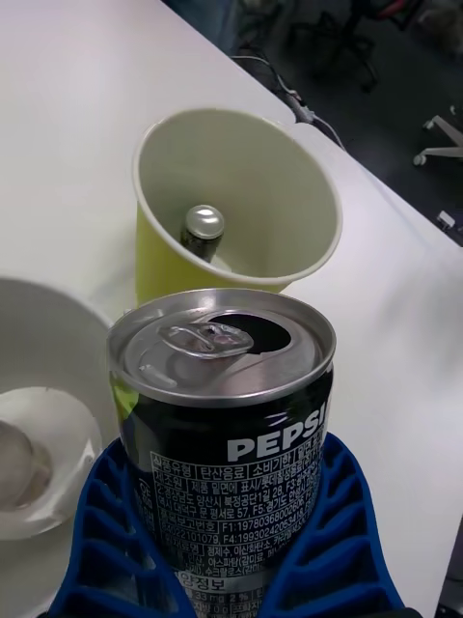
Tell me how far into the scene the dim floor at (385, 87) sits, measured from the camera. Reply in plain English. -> From the viewpoint of this photo, the dim floor at (385, 87) is 103.8 in away.
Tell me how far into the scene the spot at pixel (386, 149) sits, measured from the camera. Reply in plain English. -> From the viewpoint of this photo, the spot at pixel (386, 149) is 91.9 in away.
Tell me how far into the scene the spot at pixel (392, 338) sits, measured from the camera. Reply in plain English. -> From the viewpoint of this photo, the spot at pixel (392, 338) is 24.7 in away.
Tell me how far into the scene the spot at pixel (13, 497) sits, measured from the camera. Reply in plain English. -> From the viewpoint of this photo, the spot at pixel (13, 497) is 14.5 in away.
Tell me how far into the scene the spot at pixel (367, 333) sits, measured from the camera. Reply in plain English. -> From the viewpoint of this photo, the spot at pixel (367, 333) is 24.2 in away.
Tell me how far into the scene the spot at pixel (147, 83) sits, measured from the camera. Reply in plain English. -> From the viewpoint of this photo, the spot at pixel (147, 83) is 27.2 in away.
